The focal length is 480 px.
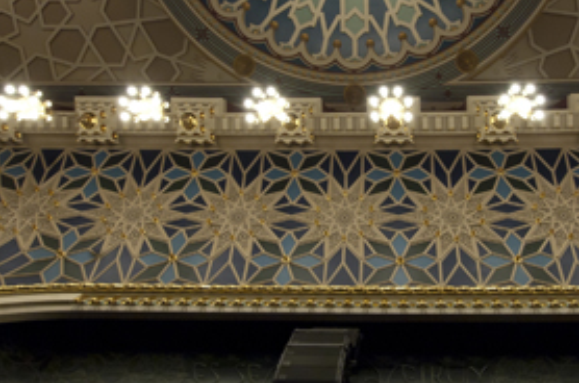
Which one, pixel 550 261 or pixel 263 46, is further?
pixel 263 46

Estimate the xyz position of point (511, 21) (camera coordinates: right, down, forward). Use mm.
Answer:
(3654, -2774, 7265)

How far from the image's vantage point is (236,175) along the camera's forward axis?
8.05 meters

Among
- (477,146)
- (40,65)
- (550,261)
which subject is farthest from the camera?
(40,65)

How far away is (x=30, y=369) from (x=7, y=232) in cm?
215

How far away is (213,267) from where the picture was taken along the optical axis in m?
7.15

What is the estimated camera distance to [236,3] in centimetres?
822

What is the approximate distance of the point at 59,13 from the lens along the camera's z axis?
8689 mm

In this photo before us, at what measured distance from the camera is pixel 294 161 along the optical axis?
7.95m

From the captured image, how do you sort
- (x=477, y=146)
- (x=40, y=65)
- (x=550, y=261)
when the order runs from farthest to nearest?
(x=40, y=65)
(x=477, y=146)
(x=550, y=261)

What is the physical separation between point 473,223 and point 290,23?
4437 mm

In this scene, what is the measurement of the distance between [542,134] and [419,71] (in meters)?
2.24

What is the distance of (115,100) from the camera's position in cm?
832

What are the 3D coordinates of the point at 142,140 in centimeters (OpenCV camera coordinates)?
(-226, -84, 841)

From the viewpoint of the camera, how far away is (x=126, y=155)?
8.56 metres

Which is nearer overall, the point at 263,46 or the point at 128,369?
the point at 128,369

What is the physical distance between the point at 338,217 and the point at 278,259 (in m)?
1.10

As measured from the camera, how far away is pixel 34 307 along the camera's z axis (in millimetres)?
6549

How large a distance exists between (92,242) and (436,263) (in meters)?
5.05

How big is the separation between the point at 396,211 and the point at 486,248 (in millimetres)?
1448

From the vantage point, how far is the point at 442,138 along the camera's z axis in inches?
291

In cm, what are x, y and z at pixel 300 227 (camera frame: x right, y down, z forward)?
(26, 54, 735)
